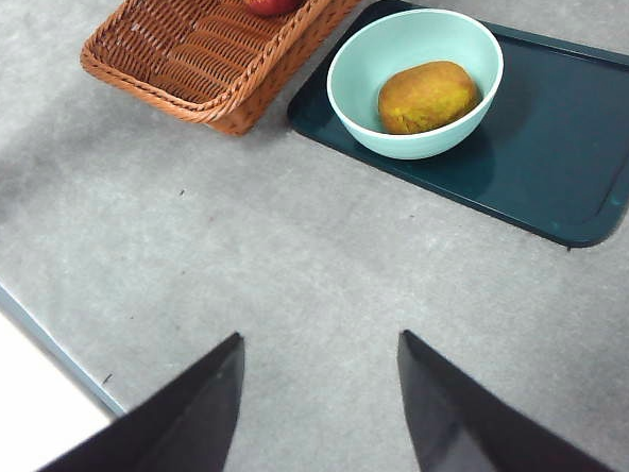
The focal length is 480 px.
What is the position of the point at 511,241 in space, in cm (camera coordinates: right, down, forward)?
(13.2, 0.4, 32.1)

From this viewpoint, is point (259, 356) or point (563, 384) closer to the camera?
point (563, 384)

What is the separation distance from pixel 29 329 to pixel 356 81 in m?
0.33

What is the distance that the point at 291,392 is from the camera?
311 millimetres

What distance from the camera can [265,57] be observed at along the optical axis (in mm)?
374

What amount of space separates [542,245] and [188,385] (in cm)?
28.3

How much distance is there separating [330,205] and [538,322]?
165 mm

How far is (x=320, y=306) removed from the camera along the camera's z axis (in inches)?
13.12

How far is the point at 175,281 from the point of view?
37.3cm

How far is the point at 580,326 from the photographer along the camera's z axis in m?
0.29

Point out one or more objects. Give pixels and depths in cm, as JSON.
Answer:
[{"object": "plate", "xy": [576, 137], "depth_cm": 34.0}, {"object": "teal bowl", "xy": [413, 29], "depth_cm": 36.9}, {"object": "woven basket", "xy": [183, 54], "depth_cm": 48.7}, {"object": "yellow-brown fruit", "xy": [427, 97], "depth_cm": 33.5}]

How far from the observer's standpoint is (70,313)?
384 millimetres

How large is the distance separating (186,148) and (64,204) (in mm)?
124

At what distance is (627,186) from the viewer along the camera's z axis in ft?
1.02

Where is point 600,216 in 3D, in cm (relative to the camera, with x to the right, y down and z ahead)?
(18.4, -1.3, 30.8)

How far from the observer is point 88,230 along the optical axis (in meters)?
0.42

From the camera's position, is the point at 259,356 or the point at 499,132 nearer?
the point at 259,356
